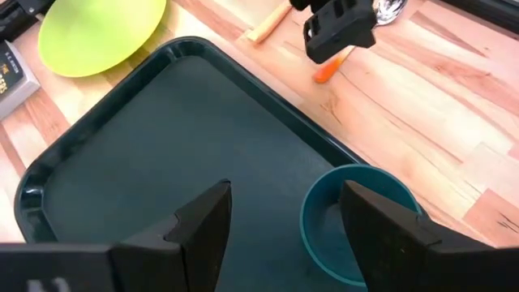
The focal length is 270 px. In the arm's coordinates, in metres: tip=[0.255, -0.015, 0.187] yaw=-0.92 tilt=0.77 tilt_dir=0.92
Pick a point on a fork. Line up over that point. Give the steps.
Fork: at (266, 23)
Where the gripper would land: (314, 224)
Offset right in the picture ≈ -0.057 m
Offset up in the picture ≈ 0.303 m
Picture right, in the arm's axes = (cos(yaw), sin(yaw)) = (cos(-0.92), sin(-0.92)) = (0.606, -0.796)
Picture up, in the arm's axes = (-sin(yaw), cos(yaw)) = (0.796, 0.606)
Move = offset right · picture right + offset up · picture up = -0.057 · (0.606, -0.796) + 0.303 · (0.796, 0.606) = (0.207, 0.229) m
New position = tip + move = (0.255, -0.015) + (0.207, 0.229) = (0.462, 0.214) m
Length of the move = √(0.207² + 0.229²) = 0.309 m
Already lined up (within 0.02 m)? 0.309 ≥ 0.02, so no
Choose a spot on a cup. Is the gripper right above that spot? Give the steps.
Cup: at (325, 221)
Where the gripper would land: (314, 224)
Offset right in the picture ≈ 0.007 m
Offset up in the picture ≈ 0.008 m
Picture right, in the arm's axes = (cos(yaw), sin(yaw)) = (cos(-0.92), sin(-0.92)) = (0.606, -0.796)
Picture up, in the arm's axes = (-sin(yaw), cos(yaw)) = (0.796, 0.606)
Move = offset right · picture right + offset up · picture up = 0.007 · (0.606, -0.796) + 0.008 · (0.796, 0.606) = (0.011, -0.001) m
New position = tip + move = (0.255, -0.015) + (0.011, -0.001) = (0.266, -0.016) m
Length of the move = √(0.011² + (-0.001)²) = 0.011 m
Lined up (within 0.02 m)? 0.011 < 0.02, so yes
